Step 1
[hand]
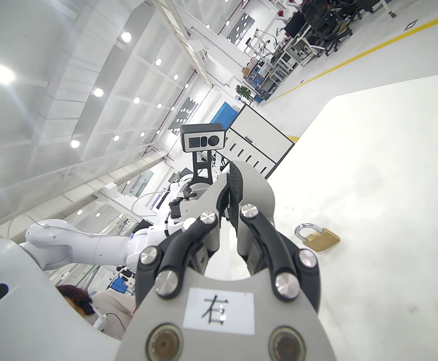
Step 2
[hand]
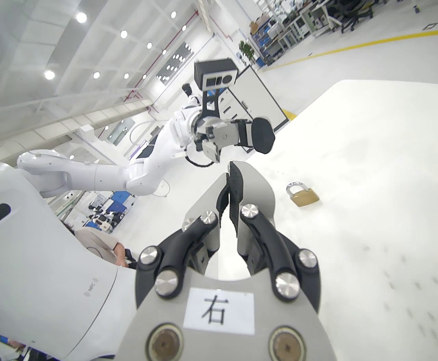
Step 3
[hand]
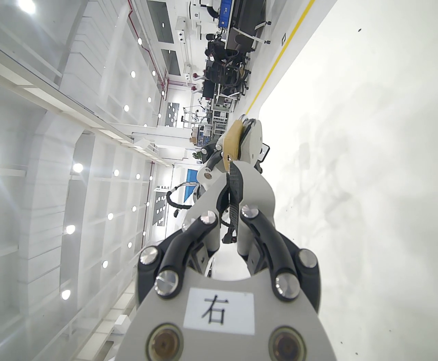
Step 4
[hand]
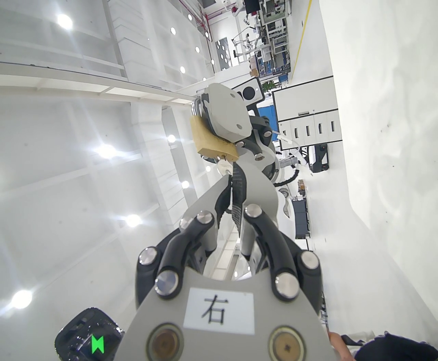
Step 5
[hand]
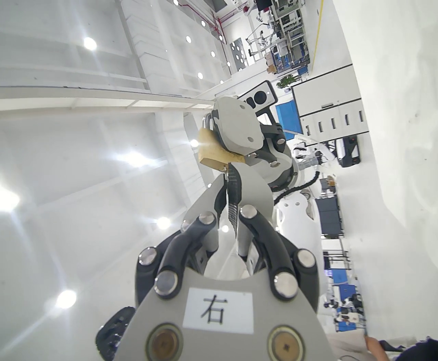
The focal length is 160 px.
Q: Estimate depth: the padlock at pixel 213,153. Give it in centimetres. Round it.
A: 14
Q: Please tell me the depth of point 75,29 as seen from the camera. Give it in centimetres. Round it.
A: 346
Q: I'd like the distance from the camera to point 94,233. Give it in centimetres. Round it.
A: 327
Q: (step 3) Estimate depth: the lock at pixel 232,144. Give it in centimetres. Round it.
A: 17
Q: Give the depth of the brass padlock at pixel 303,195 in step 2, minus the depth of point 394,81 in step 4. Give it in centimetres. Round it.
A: 10
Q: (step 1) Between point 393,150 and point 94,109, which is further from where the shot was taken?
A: point 94,109
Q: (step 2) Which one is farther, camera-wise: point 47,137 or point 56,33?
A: point 47,137
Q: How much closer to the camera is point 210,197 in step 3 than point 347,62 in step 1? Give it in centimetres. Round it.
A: 237
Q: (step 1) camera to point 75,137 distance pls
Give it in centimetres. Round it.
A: 377
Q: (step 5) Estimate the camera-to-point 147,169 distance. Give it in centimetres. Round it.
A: 443
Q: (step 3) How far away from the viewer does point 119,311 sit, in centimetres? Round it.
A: 426
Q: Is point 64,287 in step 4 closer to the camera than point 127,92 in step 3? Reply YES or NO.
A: YES
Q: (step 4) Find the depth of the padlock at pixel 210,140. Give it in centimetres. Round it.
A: 14
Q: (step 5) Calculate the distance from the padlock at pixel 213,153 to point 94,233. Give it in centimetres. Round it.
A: 433
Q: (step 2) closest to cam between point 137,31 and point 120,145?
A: point 137,31
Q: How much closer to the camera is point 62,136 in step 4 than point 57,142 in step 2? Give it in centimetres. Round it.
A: 79
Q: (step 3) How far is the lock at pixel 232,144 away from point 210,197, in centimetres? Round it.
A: 9
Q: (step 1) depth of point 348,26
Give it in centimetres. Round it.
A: 328
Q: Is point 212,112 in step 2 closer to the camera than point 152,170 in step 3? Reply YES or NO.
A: YES
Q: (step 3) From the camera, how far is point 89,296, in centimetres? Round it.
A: 385
